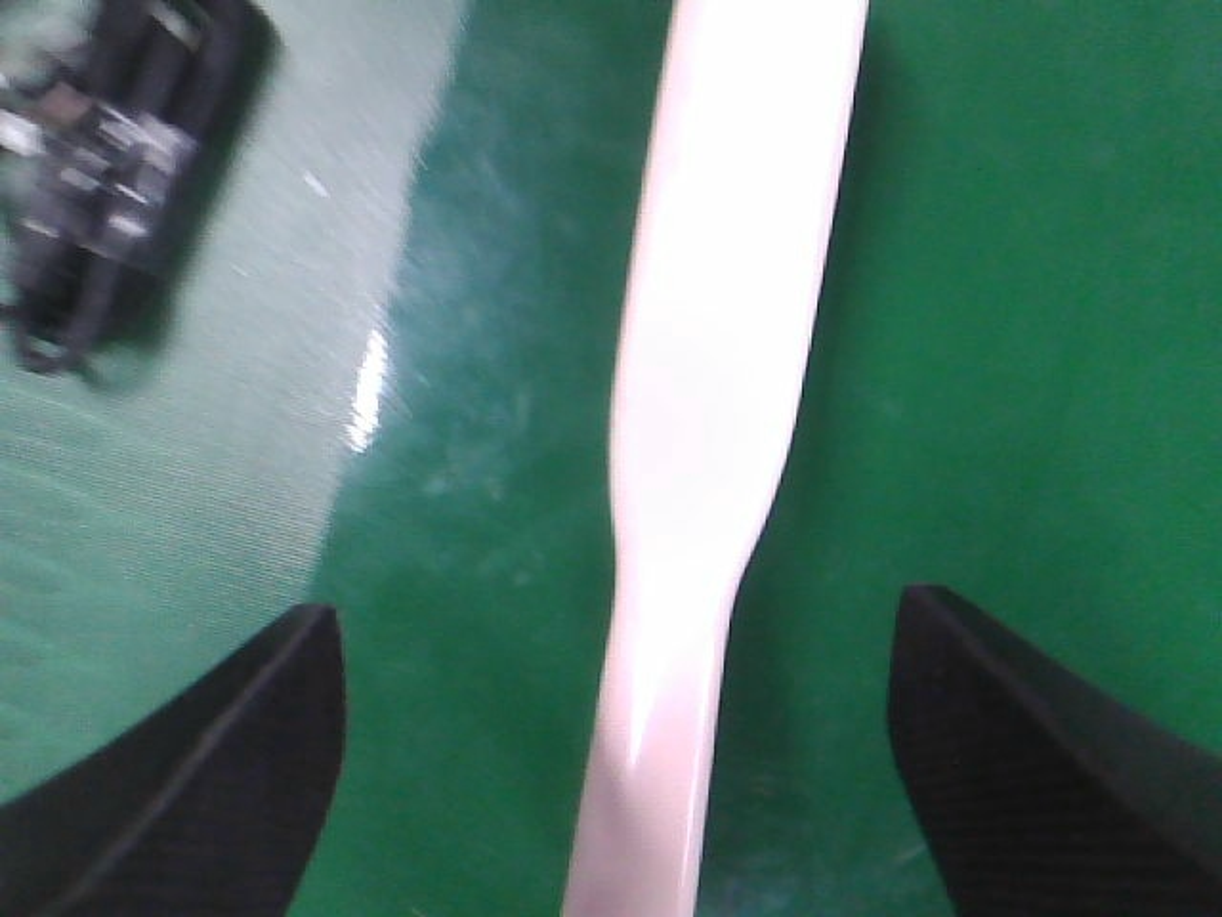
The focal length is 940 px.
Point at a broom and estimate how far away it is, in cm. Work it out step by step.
Location: (737, 289)
Opposite edges: (609, 440), (782, 469)
Size in pixels = √((782 - 609)² + (469 - 440)²) = 175 px
Physical size ≈ 3.7 cm
Distance = focal length × physical size / size in pixels = 940 × 3.7 / 175 = 19.9 cm
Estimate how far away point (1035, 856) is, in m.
0.09
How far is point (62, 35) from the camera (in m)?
0.25
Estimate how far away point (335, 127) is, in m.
0.25
